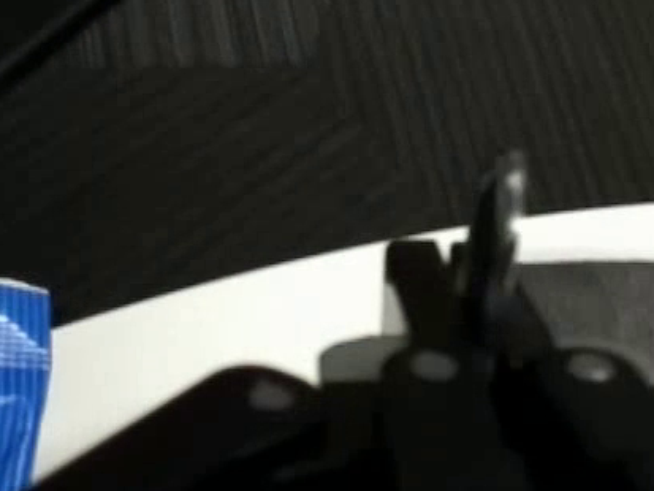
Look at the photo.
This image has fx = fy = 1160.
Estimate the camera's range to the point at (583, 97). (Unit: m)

1.43 meters

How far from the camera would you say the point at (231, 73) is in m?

1.31 meters

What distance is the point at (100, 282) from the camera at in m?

1.17 meters

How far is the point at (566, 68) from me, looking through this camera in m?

1.44 meters

